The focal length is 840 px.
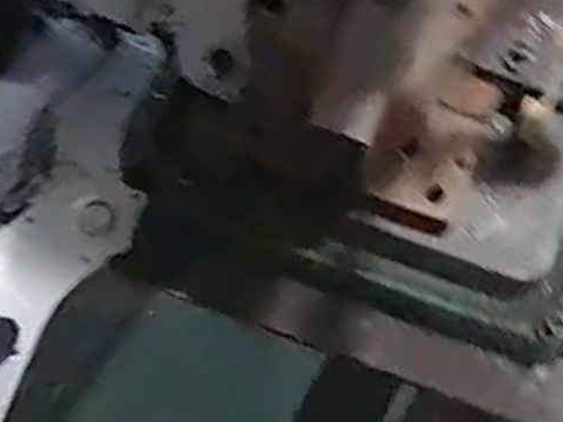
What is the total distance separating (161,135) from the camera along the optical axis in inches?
28.39

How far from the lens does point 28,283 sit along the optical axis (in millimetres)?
532

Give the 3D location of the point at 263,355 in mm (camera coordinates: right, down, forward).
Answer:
(-29, 236, 1371)

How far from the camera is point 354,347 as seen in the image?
2.189ft

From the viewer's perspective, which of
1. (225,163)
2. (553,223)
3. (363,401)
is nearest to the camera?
(553,223)

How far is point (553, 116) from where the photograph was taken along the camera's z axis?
0.612m

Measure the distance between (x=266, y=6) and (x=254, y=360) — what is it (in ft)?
2.573

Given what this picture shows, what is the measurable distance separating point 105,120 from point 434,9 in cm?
28.9

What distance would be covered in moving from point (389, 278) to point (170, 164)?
0.674 ft

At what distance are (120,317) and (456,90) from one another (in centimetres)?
90.6

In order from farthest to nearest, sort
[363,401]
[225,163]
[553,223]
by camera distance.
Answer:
[363,401] → [225,163] → [553,223]

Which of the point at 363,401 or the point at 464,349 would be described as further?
the point at 363,401

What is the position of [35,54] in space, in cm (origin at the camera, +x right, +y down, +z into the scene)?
(-20.8, -13.3, 75.7)

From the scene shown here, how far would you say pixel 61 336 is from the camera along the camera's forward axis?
1.400 metres

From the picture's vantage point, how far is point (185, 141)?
711 mm

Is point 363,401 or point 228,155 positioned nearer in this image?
point 228,155

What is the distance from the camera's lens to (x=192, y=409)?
54.27 inches

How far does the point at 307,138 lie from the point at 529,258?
193 mm

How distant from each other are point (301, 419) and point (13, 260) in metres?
0.914

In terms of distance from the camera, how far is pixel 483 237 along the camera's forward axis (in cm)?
61.1

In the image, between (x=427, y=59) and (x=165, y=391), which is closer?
(x=427, y=59)

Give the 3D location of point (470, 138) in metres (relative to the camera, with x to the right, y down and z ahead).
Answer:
(0.141, -0.054, 0.618)

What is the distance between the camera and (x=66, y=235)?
55.0 centimetres
